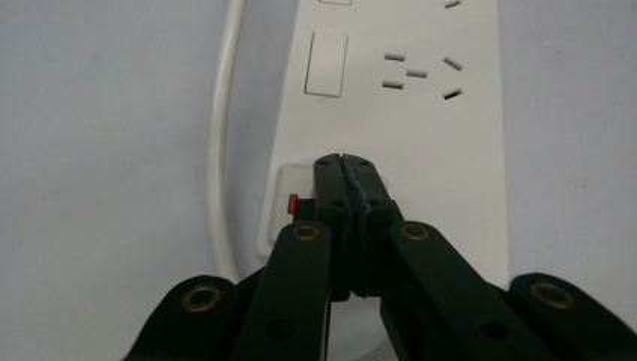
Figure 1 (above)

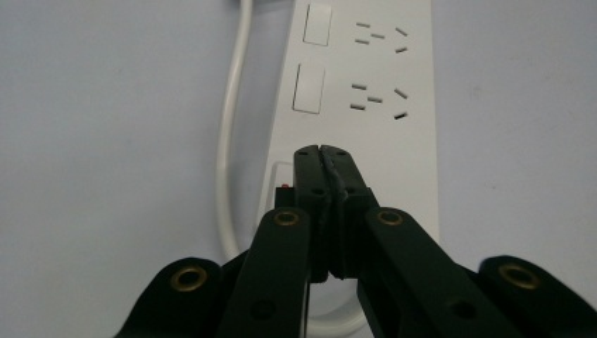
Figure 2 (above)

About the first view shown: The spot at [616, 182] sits 5.6 in from the camera.
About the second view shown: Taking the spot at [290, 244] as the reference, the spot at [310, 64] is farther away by 3.8 in.
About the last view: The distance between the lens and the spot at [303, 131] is 5.9 in.
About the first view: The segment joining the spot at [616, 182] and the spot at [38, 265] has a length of 9.6 in.
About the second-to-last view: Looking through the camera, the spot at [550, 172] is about 5.6 in away.
